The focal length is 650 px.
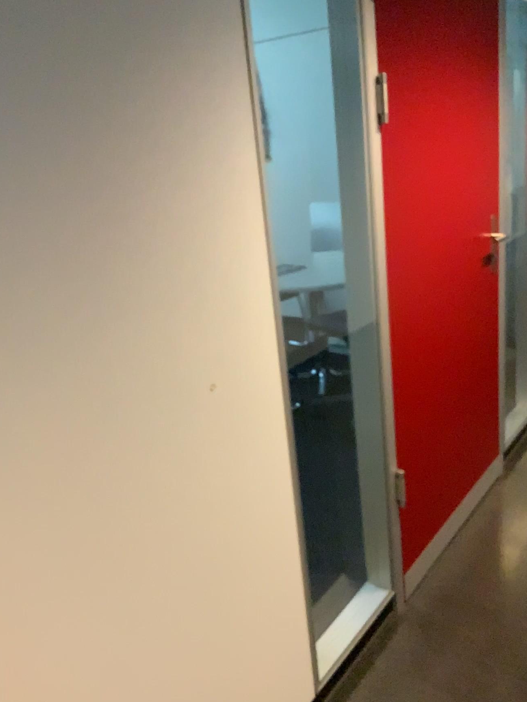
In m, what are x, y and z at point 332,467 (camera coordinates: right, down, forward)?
(0.33, 0.56, 3.11)

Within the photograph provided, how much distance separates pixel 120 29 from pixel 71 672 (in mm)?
1041

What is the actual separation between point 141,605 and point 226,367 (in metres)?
0.47

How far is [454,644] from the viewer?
1956mm

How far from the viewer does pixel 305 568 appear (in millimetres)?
2354

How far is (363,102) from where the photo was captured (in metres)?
1.65

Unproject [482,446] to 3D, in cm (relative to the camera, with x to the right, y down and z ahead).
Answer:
(92, 40, 273)

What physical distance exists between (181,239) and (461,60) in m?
1.42

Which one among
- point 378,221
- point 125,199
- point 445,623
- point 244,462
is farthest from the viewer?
point 445,623

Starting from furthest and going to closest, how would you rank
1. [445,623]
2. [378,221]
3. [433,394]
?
[433,394] → [445,623] → [378,221]

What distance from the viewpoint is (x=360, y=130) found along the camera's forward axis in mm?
1676

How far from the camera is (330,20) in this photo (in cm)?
164

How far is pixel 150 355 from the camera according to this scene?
1.15 metres

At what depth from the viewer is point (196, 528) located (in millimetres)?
1308

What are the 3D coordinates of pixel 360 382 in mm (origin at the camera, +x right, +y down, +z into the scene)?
(280, 92, 1884)

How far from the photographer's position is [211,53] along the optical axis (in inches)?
47.1

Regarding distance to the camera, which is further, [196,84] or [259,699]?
[259,699]

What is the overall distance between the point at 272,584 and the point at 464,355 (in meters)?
1.24

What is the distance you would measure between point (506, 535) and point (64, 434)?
195 centimetres

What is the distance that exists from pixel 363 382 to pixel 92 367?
1006 millimetres

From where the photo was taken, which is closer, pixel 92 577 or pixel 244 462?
pixel 92 577

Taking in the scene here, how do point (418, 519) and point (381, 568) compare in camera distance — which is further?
point (418, 519)

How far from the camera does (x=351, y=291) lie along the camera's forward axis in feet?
5.88
